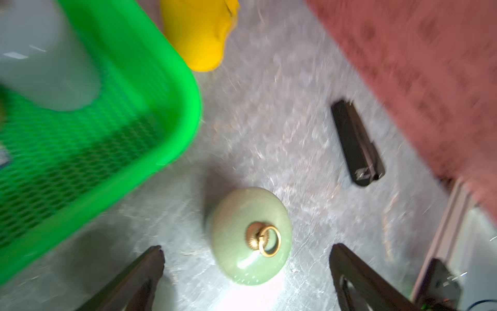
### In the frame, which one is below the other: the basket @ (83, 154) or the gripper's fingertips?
The gripper's fingertips

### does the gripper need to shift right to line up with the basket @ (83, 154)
No

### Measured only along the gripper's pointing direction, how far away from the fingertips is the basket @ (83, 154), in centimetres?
12.0 centimetres

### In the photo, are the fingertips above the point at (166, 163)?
No

